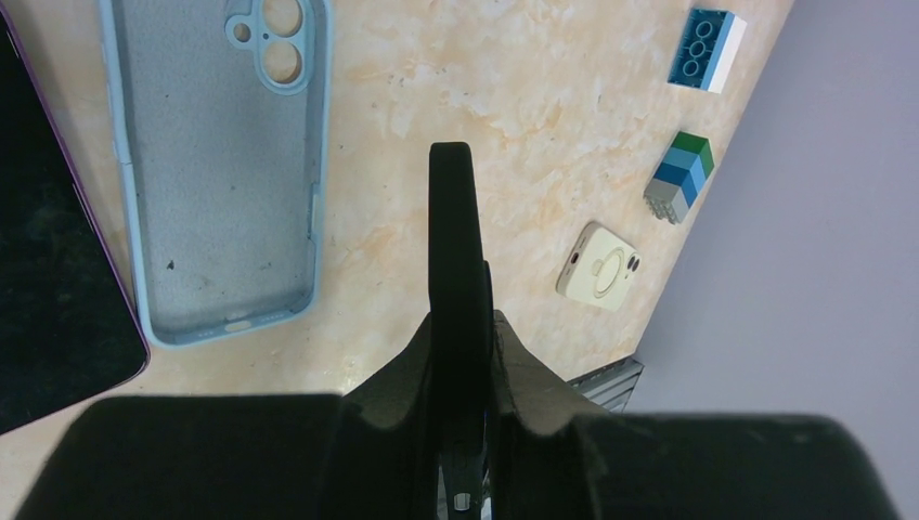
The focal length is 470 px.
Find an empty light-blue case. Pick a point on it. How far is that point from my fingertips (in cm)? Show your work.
Where the fingertips would meet: pixel (467, 321), depth ≈ 14.9 cm
Empty light-blue case: pixel (217, 174), depth ≈ 18.8 cm
Ahead = object depth − fingertip depth = 18.8 − 14.9 = 3.9 cm
Right of the fingertips ≈ -10.1 cm
Down from the fingertips ≈ -5.4 cm
Straight-line distance = √(ahead² + right² + down²) = √(3.9² + (-10.1)² + (-5.4)²) = 12.1 cm
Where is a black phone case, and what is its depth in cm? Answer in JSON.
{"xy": [453, 249], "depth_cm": 10.7}
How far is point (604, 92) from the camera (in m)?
0.366
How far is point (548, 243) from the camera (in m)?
0.403
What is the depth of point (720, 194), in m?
0.701
